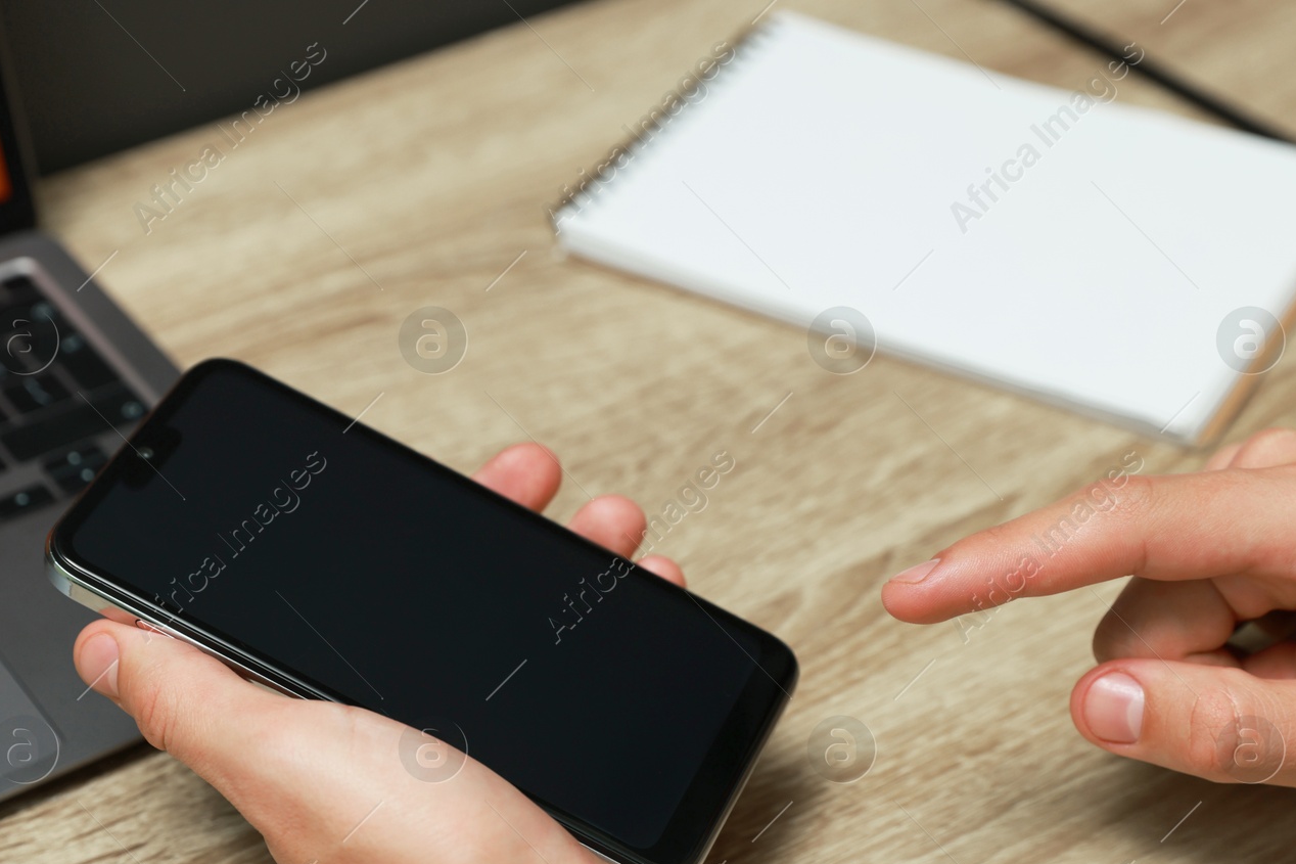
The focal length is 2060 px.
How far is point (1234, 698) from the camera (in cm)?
39.0
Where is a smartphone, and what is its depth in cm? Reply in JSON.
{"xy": [427, 608], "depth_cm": 40.1}
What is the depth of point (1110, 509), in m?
0.390
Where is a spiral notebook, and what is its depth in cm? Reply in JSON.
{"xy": [978, 224], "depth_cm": 53.2}
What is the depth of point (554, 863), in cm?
37.4
